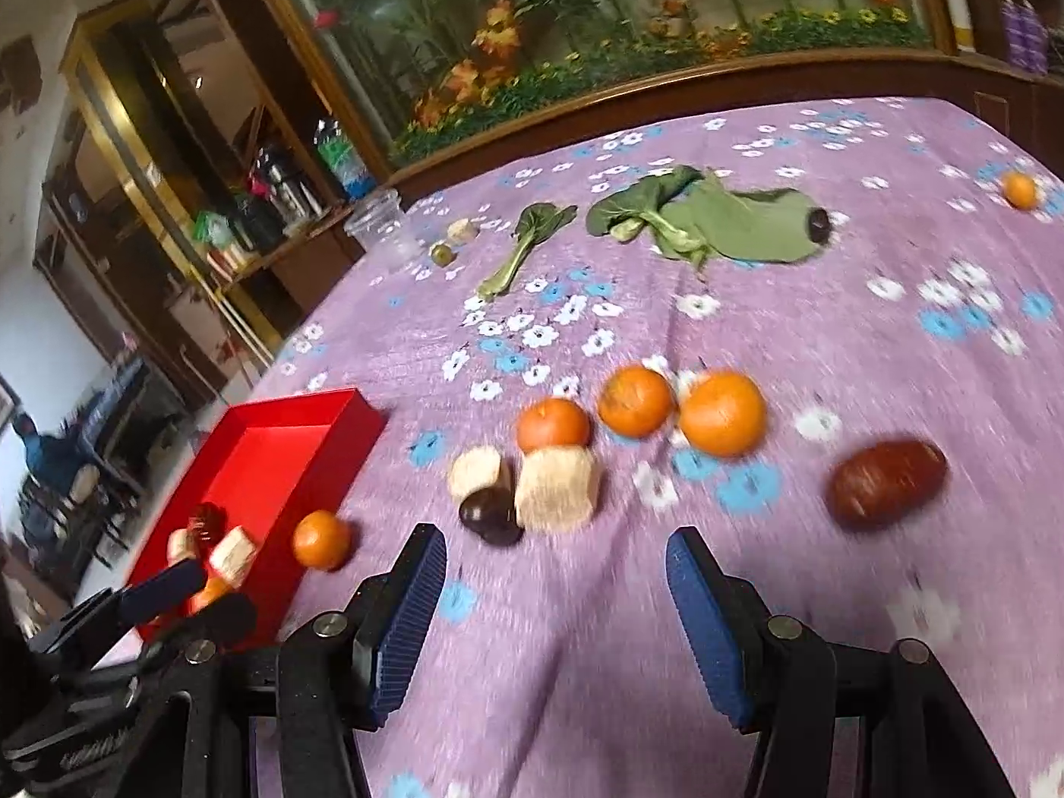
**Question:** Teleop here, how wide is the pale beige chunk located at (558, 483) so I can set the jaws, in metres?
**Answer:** 0.032 metres

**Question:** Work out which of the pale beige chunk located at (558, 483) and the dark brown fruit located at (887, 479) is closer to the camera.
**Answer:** The dark brown fruit

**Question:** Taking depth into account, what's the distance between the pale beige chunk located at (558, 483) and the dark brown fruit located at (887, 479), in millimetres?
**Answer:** 122 millimetres

